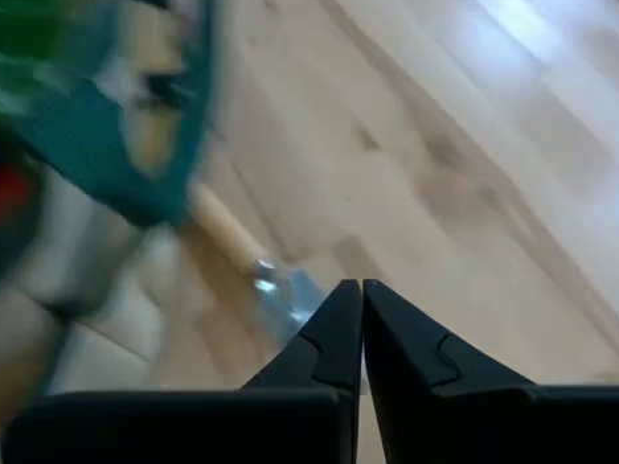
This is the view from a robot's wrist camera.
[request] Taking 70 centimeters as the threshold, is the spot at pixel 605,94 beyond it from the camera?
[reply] No.
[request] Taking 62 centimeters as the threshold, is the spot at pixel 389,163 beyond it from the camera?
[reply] No.
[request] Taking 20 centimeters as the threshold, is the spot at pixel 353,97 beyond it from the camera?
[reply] Yes.
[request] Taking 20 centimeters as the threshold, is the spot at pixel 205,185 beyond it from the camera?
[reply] Yes.
